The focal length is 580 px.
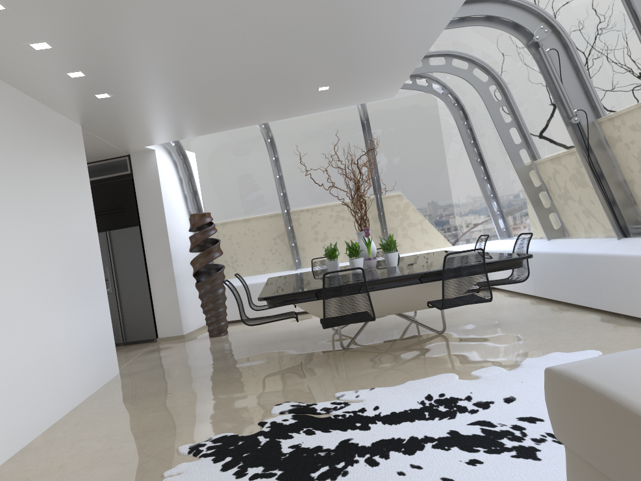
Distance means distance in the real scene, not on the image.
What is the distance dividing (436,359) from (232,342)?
3.45m

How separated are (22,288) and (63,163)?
1.79 meters

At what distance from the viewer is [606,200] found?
5.72m

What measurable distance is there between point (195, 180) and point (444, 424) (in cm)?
726

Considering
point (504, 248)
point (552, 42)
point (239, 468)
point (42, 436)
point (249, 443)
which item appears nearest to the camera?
point (239, 468)

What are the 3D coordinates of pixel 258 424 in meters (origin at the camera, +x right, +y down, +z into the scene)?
(-0.42, 1.25, 3.90)

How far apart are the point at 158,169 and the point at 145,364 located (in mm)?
3141

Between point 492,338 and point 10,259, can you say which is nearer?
point 10,259

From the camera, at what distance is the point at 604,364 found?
1.17m

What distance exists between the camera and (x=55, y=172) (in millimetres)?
5667

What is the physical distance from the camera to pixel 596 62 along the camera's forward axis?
5348mm

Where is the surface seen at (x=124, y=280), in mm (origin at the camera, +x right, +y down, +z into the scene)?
(-3027, 612, 8869)

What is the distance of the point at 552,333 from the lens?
17.3ft

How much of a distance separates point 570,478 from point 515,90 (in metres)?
6.48

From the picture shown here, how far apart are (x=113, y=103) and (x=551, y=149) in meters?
4.97

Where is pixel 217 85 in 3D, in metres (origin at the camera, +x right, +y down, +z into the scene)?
(-1.05, -1.59, 5.90)

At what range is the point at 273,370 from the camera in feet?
18.2

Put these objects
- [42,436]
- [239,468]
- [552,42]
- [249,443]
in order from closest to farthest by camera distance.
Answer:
1. [239,468]
2. [249,443]
3. [42,436]
4. [552,42]

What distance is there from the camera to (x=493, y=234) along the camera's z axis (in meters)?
9.32

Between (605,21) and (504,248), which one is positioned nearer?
(605,21)

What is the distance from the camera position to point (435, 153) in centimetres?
904

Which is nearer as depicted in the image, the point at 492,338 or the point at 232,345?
the point at 492,338

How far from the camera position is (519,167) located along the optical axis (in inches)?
286
